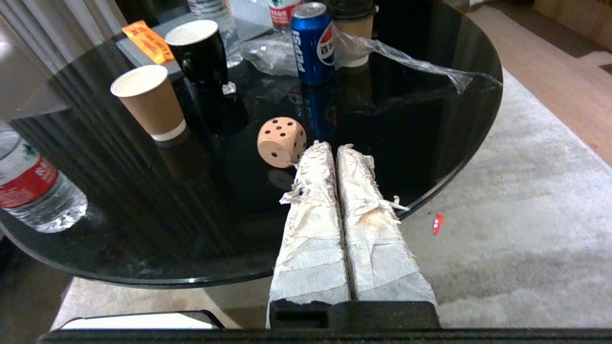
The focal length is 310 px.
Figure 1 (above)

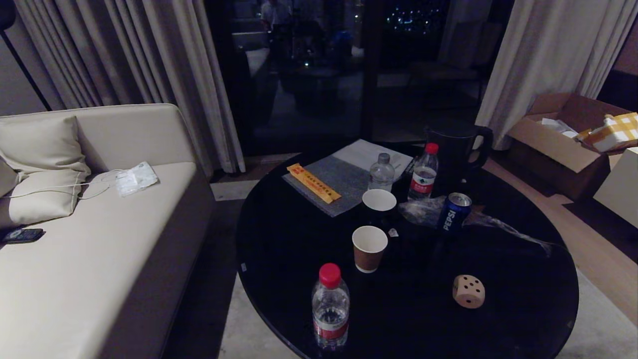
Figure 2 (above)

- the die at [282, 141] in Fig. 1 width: 7 centimeters
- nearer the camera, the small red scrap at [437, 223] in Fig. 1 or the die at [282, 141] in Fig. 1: the die
